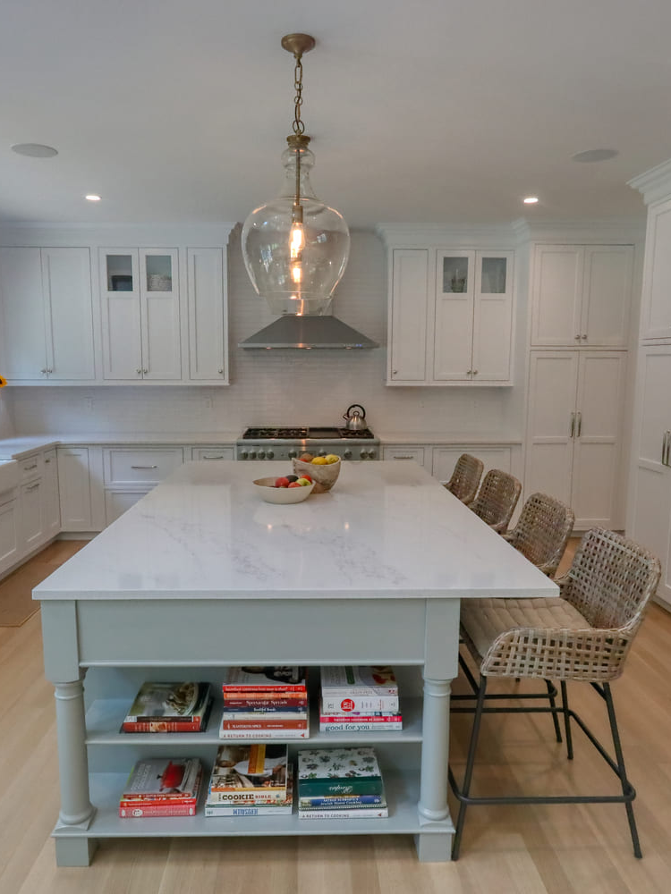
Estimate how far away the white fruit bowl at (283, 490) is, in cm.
254.9
